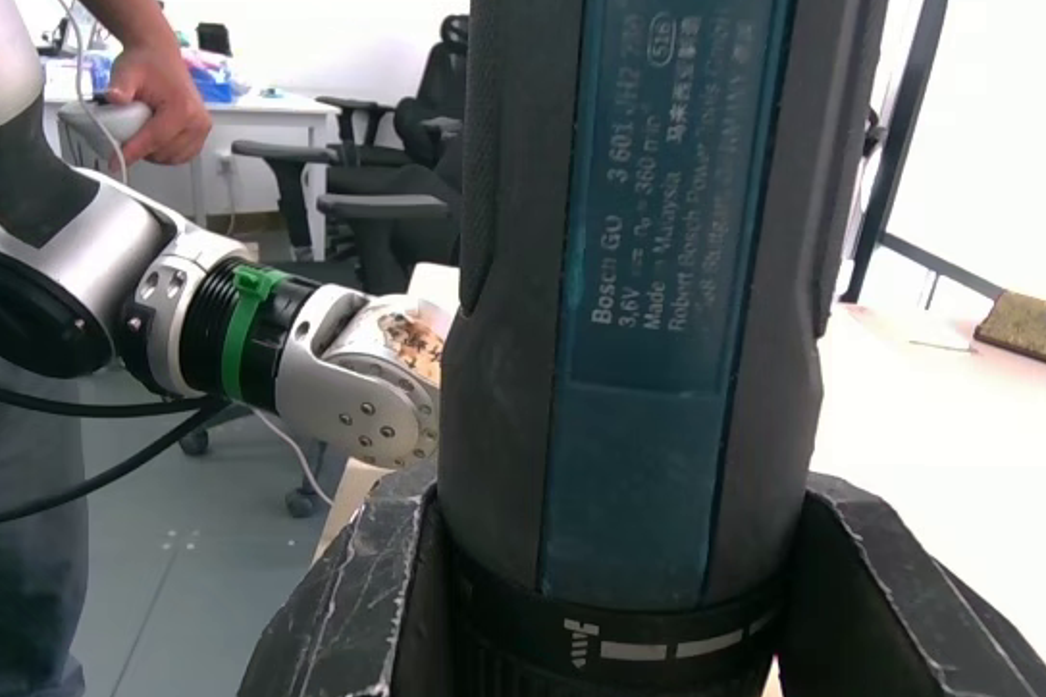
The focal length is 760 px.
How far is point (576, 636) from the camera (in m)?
0.071
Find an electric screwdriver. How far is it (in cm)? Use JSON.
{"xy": [652, 249], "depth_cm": 6.1}
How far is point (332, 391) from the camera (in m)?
0.274
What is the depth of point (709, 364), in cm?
6.3
